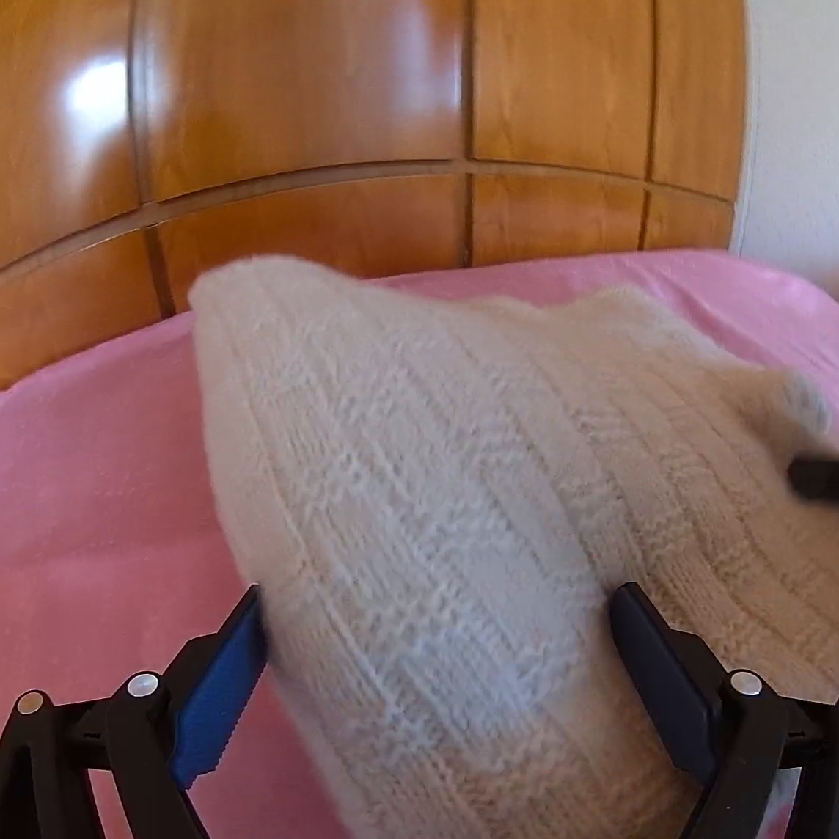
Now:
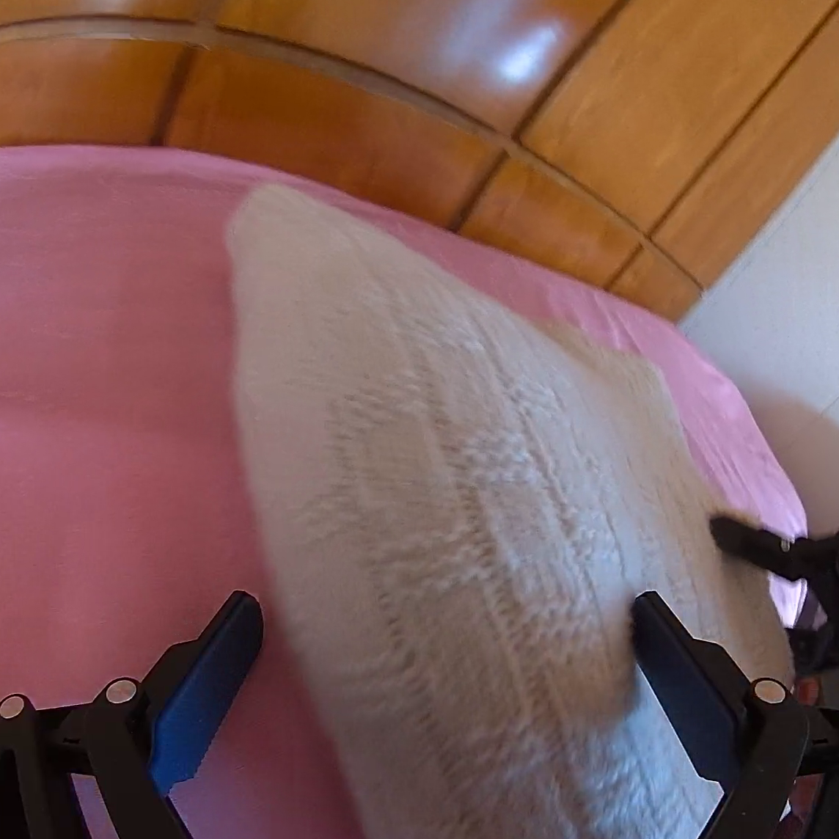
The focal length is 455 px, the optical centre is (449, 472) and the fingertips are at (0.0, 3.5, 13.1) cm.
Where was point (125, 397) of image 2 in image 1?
[182, 517]
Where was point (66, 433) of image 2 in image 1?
[139, 556]
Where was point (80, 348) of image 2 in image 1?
[143, 493]
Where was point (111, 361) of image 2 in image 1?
[168, 494]
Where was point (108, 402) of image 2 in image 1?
[170, 524]
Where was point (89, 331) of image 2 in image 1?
[148, 478]
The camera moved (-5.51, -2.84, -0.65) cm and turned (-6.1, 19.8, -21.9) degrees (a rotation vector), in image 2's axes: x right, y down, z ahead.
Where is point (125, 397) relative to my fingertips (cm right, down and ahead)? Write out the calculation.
In image 1: (182, 517)
Lens distortion: large, but it mostly cancels out here
With the camera's turn undone = (182, 517) rotated by (6.1, -19.8, 21.9) degrees = (-83, 300)
Shift in x = -83 - 125 = -208 px
Pixels from centre = -83 - 449 = -532 px
Depth = (focal length * move right - pixels from centre * move ahead) / shift = (455 * (-5.51) - (-532) * (-0.65)) / (-208) = (-2507.05 - 345.8) / (-208) = -2852.85 / (-208) = 13.7 cm
Right of the camera: about -12.2 cm
Down from the camera: about -2.8 cm
Offset = (right, down, depth) - fingertips = (-12.2, -2.8, 13.7) - (0.0, 3.5, 13.1) = (-12.2, -6.3, 0.6) cm
Between the fingers? no
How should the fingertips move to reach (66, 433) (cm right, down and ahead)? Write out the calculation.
In image 1: (139, 556)
Lens distortion: large, but it mostly cancels out here
With the camera's turn undone = (139, 556) rotated by (6.1, -19.8, 21.9) degrees = (-180, 322)
Shift in x = -180 - 66 = -246 px
Pixels from centre = -180 - 449 = -629 px
Depth = (focal length * move right - pixels from centre * move ahead) / shift = (455 * (-5.51) - (-629) * (-0.65)) / (-246) = (-2507.05 - 408.85) / (-246) = -2915.9 / (-246) = 11.9 cm
Right of the camera: about -13.8 cm
Down from the camera: about -1.4 cm
Offset = (right, down, depth) - fingertips = (-13.8, -1.4, 11.9) - (0.0, 3.5, 13.1) = (-13.8, -4.9, -1.2) cm
Between the fingers? no
